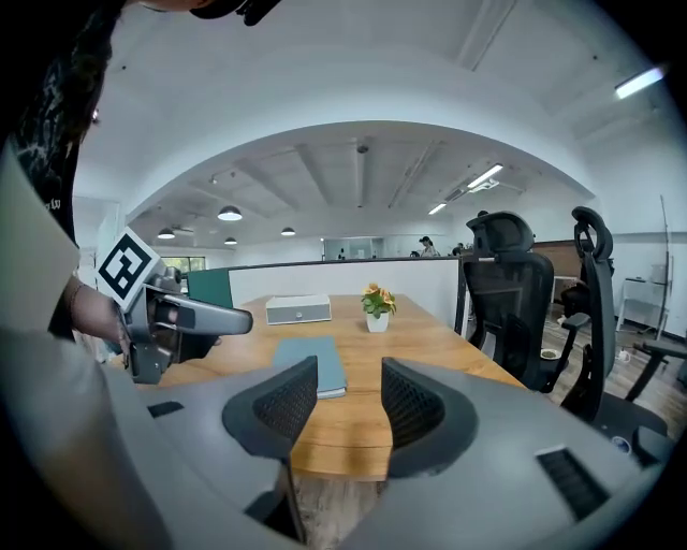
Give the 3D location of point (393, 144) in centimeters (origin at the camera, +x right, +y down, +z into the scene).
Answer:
(104.6, -293.4, 289.2)

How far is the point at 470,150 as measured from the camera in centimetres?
252.3

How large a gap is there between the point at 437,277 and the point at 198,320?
124.9cm

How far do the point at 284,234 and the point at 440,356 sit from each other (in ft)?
20.704

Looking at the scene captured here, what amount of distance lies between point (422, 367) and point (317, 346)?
380mm

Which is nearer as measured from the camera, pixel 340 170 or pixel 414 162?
pixel 414 162

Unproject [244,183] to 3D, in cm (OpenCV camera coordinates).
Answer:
(-278.8, -261.8, 366.6)

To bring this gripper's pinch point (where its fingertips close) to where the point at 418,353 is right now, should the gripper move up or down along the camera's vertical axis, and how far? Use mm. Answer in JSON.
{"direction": "down", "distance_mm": 135}

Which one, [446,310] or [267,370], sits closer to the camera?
[267,370]

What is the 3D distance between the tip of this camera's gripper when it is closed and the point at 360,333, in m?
0.420

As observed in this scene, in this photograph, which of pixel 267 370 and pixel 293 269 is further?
pixel 293 269

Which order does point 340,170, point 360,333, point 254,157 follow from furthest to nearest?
point 340,170 > point 254,157 > point 360,333

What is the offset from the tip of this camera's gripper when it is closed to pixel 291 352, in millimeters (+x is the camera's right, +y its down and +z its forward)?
(-130, 135, 272)

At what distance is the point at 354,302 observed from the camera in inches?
35.80

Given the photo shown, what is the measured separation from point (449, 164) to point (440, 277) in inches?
161.52

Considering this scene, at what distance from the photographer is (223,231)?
5173mm

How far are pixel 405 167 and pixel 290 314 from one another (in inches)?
186.70

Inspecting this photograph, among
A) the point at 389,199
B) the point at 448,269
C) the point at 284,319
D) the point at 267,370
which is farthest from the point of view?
the point at 389,199

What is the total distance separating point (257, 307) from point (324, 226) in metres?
5.412

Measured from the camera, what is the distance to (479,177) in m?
2.850

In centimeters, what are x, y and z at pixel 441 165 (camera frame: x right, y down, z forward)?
(248.2, -290.5, 334.3)

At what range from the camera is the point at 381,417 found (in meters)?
0.198

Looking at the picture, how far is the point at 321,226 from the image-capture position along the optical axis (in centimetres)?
580.7

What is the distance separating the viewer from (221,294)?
128.4 centimetres

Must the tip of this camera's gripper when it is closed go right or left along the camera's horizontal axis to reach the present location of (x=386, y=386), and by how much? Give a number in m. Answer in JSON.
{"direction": "right", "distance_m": 0.034}

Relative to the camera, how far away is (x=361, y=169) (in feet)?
12.600

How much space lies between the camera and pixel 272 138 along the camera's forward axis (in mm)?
1193
